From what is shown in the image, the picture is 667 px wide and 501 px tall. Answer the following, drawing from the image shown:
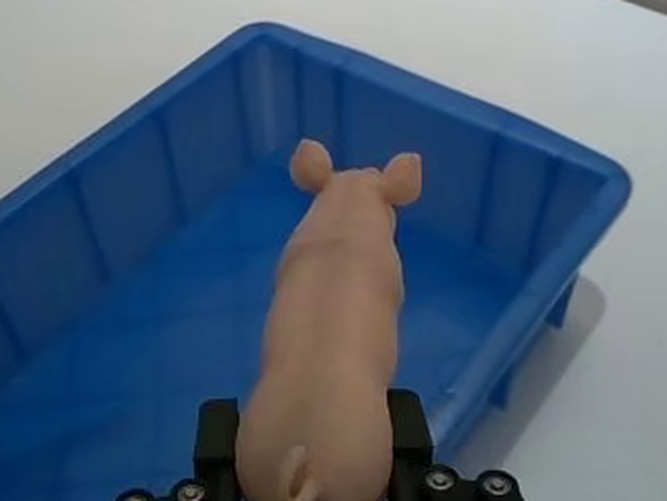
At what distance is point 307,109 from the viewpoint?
0.36 metres

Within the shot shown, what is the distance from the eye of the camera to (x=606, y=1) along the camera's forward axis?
1.612 ft

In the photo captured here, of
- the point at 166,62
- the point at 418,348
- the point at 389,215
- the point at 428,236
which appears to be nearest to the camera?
the point at 389,215

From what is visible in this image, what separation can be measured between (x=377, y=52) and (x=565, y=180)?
0.629 feet

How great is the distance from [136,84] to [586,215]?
27.5 centimetres

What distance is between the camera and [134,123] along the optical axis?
310 millimetres

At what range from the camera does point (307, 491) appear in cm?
15.1

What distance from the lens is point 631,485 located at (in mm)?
289

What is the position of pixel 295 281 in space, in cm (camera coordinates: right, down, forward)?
(-0.8, 0.6, 17.3)

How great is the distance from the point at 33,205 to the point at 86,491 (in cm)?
10.4

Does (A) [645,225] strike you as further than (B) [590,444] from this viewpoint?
Yes

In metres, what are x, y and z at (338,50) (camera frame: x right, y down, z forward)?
(0.002, -0.085, 0.339)

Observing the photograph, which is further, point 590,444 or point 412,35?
point 412,35

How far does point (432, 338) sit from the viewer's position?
1.092 ft

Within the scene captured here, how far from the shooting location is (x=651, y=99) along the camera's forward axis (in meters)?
0.43

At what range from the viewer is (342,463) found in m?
0.15

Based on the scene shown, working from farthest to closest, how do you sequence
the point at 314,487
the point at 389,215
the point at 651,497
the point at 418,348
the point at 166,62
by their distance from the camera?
the point at 166,62 → the point at 418,348 → the point at 651,497 → the point at 389,215 → the point at 314,487

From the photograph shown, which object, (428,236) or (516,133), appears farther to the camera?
(428,236)

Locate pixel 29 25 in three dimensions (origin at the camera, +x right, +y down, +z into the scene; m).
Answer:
(-0.190, -0.141, 0.487)

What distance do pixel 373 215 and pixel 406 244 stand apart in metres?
0.18

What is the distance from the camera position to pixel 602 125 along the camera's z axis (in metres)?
0.41

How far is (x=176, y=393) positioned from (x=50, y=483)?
56 millimetres

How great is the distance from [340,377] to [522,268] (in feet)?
0.68
